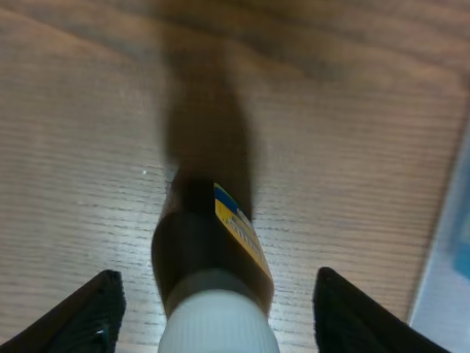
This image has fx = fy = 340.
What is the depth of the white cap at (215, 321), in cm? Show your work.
Real size ~ 2.4 cm
Endpoints: (168, 321), (266, 321)
Apparent size = 266 - 168 = 98 px
Distance from the camera = focal length * real size / apparent size = 340 * 2.4 / 98 = 8.3 cm
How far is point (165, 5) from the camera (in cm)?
15.5
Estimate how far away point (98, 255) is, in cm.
18.3
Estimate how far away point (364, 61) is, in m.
0.162
